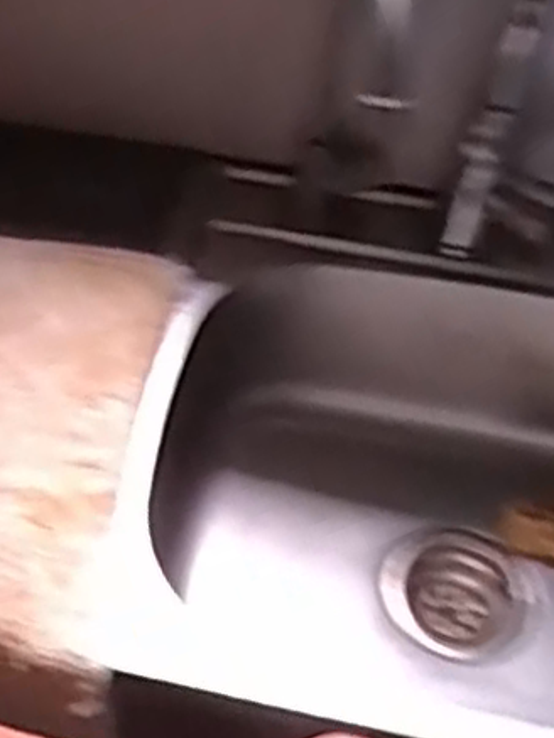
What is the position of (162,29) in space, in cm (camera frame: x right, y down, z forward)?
(-9.0, -26.5, 84.6)

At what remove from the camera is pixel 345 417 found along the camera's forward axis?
85.3cm

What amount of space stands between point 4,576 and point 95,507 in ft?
0.223

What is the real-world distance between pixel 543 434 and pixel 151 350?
1.055 ft

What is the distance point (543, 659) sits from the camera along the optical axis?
81.4cm

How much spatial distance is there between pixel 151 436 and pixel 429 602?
289 millimetres

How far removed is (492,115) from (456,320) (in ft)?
0.506

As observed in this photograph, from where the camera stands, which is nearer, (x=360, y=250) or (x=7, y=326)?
(x=7, y=326)

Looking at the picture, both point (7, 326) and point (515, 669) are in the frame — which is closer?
point (7, 326)

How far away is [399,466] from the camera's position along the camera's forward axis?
2.837ft

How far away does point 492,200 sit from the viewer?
75.9 centimetres

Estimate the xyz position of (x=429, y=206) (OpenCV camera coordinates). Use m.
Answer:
(0.111, -0.119, 0.816)

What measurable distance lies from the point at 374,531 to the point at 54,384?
1.006ft

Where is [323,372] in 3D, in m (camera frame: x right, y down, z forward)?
(0.034, 0.003, 0.836)

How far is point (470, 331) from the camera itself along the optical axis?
0.816 meters

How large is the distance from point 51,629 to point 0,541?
0.062m

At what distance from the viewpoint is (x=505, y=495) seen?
857 millimetres

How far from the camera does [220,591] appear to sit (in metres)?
0.802

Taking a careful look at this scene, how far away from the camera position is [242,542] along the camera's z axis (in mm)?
838

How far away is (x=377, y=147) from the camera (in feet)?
2.577
